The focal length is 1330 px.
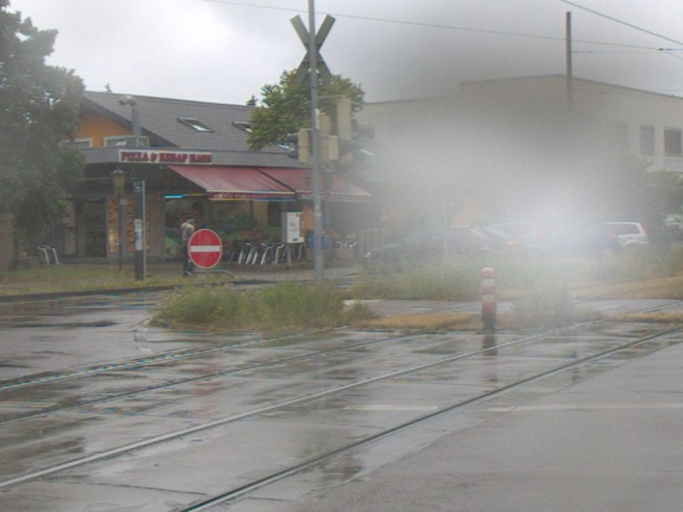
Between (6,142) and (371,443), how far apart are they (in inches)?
1204

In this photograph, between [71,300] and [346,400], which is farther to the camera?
[71,300]

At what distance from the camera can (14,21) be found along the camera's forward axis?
39.1 meters

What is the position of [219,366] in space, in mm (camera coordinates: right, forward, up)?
(-1918, 20850, -1648)

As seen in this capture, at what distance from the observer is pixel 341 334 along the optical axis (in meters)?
20.4

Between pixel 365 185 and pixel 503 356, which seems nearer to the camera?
pixel 503 356

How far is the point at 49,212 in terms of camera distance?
128 ft

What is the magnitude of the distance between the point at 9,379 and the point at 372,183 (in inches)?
1678

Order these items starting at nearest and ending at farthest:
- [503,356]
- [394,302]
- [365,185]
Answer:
1. [503,356]
2. [394,302]
3. [365,185]

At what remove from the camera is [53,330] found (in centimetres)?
1855

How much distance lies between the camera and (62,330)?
18642 millimetres

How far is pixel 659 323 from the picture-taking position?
19138 millimetres

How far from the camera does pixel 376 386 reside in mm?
12395

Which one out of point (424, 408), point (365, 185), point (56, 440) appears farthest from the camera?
point (365, 185)

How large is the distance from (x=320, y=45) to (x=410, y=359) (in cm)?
1005

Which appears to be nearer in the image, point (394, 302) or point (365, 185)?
point (394, 302)

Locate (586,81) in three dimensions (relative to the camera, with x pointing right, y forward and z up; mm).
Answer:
(14405, 77923, 9786)

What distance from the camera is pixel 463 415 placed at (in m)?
10.4

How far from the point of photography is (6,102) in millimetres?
37956

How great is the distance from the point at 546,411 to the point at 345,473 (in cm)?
272

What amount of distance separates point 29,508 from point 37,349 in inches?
361

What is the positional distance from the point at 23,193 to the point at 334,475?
3118 centimetres

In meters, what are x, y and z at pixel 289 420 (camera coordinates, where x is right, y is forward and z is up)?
(-0.39, 10.06, -1.18)
